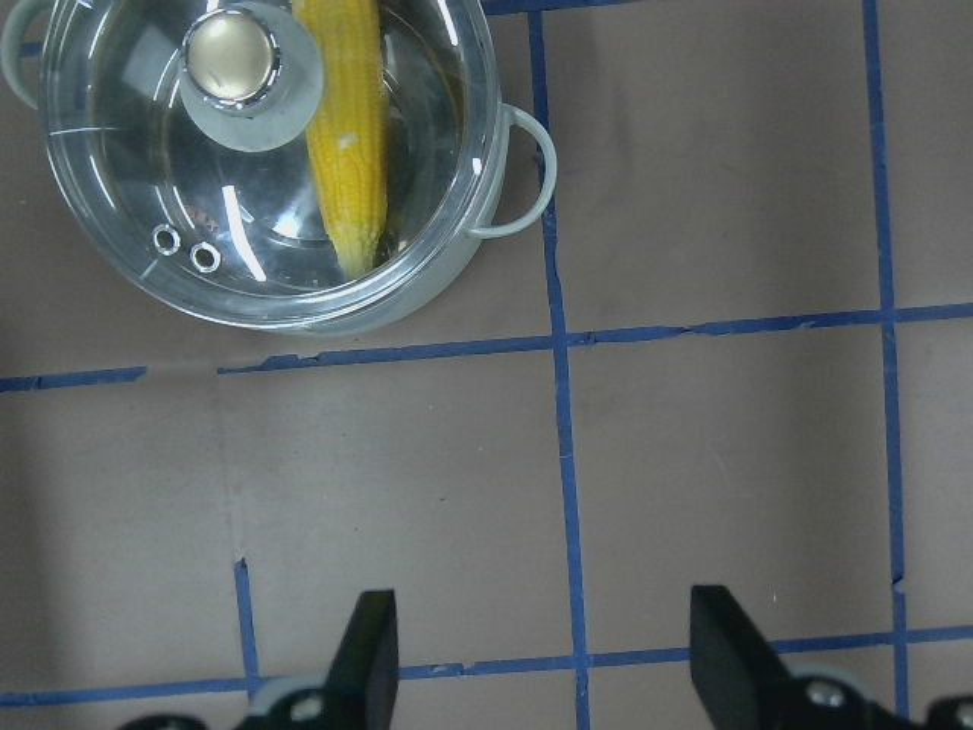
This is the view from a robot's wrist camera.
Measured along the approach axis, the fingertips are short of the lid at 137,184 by 26 cm.
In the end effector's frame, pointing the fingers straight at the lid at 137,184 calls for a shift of 21 cm to the left and 13 cm up.
